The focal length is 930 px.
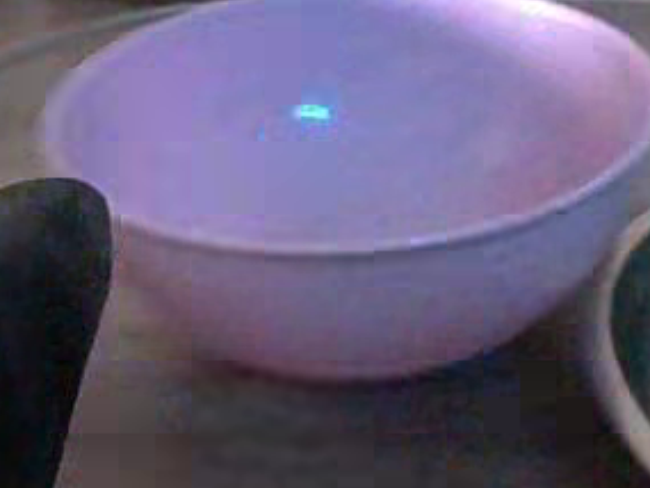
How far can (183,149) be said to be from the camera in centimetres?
23.4

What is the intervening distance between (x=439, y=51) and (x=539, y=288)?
102 mm

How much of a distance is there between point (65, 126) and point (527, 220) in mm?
103

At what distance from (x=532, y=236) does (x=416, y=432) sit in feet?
0.177

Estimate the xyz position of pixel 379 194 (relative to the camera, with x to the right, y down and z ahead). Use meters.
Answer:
(0.015, -0.013, 0.249)

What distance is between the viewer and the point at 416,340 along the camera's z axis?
17.3 centimetres

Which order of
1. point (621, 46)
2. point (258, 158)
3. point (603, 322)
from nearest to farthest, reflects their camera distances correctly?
point (603, 322) → point (621, 46) → point (258, 158)

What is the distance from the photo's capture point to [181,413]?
0.200 m

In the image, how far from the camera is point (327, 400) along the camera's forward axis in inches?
7.87

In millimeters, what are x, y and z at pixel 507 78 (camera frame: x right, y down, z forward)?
(48, -43, 242)

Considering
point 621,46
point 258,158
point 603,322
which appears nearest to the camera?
point 603,322

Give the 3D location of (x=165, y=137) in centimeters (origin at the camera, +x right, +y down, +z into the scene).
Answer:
(-4.0, -2.6, 23.1)

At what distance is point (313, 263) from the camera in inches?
6.11

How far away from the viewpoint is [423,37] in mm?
253

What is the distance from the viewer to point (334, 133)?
25.8 centimetres

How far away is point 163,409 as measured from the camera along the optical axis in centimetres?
20.1

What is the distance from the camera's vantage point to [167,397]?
0.669 feet

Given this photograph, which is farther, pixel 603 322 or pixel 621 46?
pixel 621 46

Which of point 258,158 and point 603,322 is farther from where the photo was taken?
point 258,158

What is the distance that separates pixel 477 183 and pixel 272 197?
0.054 meters

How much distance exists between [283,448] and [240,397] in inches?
0.69

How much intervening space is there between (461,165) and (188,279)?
0.100 metres
